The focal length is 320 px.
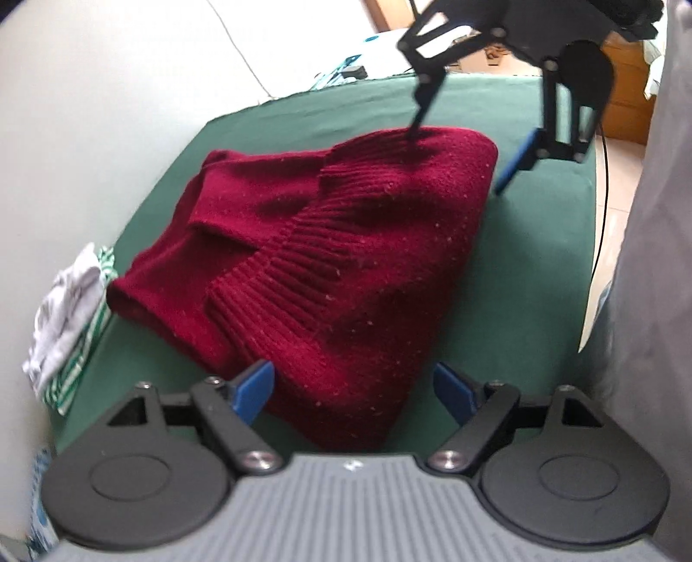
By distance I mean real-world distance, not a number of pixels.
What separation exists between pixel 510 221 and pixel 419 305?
0.317 ft

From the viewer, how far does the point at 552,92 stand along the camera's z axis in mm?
141

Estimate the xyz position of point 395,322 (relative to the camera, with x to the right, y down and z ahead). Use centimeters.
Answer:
(2.4, 1.7, 18.0)

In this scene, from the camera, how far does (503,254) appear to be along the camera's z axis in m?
0.20

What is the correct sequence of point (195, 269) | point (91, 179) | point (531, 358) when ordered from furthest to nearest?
point (91, 179) > point (195, 269) > point (531, 358)

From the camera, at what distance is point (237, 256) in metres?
0.29

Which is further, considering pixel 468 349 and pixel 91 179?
pixel 91 179

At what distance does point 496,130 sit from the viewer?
10.19 inches

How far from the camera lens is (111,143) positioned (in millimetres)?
517

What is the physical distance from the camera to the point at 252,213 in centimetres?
31.5

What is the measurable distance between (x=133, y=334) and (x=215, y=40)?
0.77 m

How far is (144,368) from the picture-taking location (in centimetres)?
31.0

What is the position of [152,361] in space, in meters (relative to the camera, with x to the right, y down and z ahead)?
(-0.223, 0.077, 0.307)

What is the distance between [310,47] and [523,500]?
3.918 feet

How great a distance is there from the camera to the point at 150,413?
2.92 inches

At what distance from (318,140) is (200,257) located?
0.663 feet

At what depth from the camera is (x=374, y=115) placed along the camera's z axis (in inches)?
13.91

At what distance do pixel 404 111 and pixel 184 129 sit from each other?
0.60 m

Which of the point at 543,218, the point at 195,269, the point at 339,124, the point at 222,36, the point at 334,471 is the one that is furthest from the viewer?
the point at 222,36

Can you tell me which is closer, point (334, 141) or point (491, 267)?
point (491, 267)

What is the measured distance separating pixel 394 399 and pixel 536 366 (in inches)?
3.21

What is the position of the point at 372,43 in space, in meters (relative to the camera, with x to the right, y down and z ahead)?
(0.068, -0.878, 0.899)

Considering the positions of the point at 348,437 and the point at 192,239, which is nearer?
the point at 348,437
